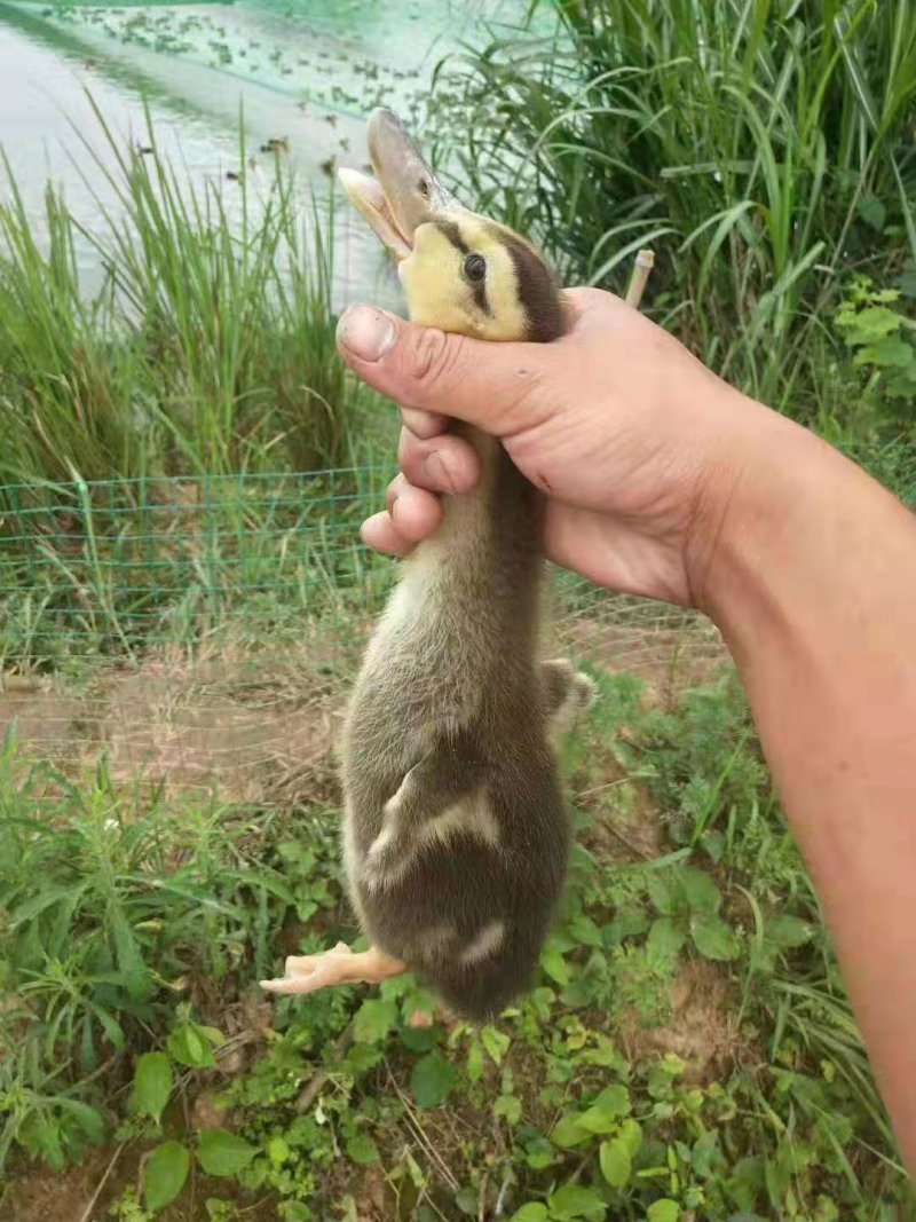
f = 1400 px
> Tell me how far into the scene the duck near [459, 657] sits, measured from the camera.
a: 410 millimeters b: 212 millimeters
a
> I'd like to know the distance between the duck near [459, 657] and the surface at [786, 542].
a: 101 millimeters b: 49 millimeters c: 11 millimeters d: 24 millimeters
a
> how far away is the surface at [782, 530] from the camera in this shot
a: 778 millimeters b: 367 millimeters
b
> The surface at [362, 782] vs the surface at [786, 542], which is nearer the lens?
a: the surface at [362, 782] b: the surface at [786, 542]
b
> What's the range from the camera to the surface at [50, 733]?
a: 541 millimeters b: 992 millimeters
a
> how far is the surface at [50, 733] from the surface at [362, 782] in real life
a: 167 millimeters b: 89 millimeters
a
